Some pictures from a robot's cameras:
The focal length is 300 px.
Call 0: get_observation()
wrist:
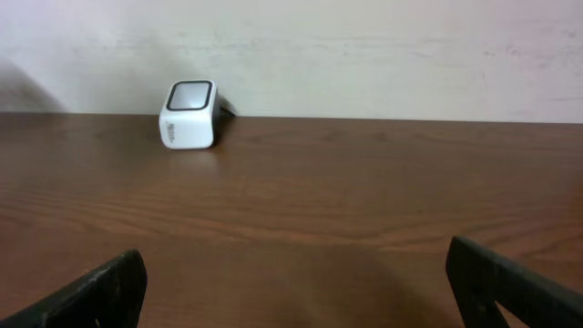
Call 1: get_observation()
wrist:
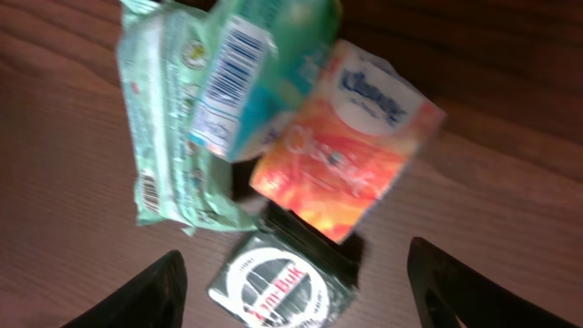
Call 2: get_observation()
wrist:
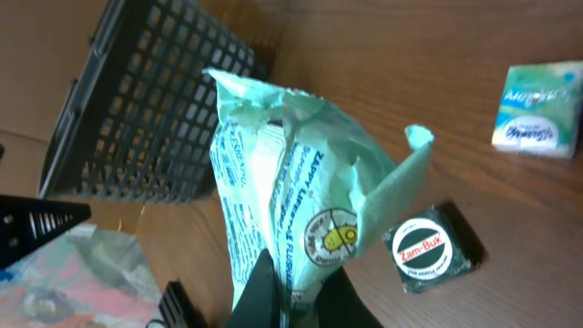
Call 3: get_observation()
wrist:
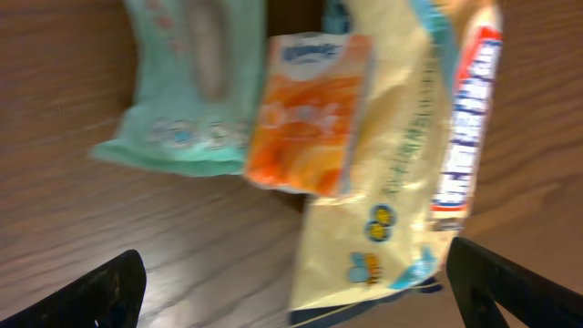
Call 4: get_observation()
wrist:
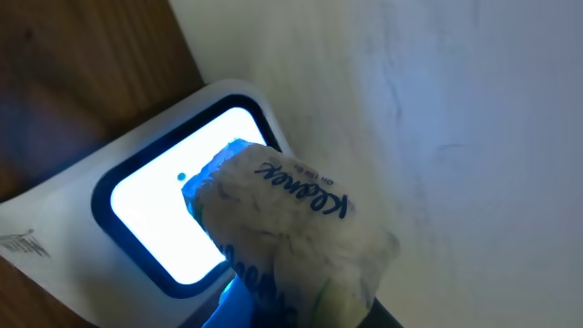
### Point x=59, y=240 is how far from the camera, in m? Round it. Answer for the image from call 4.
0.11 m

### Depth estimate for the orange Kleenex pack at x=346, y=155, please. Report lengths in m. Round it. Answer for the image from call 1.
0.12 m

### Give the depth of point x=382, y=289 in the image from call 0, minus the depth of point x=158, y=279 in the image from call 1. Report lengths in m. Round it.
0.19 m

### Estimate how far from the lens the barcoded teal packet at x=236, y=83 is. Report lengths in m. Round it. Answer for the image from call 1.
0.10 m

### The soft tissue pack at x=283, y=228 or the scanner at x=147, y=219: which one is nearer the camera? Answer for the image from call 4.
the soft tissue pack

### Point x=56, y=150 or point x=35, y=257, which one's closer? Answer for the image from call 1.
point x=56, y=150

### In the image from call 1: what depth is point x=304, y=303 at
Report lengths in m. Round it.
0.15 m

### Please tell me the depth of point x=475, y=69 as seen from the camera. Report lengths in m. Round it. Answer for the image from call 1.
0.13 m

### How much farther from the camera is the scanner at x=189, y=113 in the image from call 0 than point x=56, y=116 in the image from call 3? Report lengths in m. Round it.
0.33 m

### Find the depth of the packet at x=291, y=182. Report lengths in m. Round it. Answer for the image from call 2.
0.07 m

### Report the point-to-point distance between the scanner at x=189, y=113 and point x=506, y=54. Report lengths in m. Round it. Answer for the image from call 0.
0.54 m

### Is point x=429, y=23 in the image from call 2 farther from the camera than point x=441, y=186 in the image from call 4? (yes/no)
yes

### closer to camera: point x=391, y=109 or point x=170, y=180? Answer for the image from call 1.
point x=391, y=109

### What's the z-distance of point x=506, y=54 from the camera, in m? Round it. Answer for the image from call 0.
0.50 m

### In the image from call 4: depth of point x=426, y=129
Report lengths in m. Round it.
0.17 m

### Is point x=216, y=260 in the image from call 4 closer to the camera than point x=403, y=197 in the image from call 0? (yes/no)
yes

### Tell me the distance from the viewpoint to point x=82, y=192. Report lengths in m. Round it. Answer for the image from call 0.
0.40 m

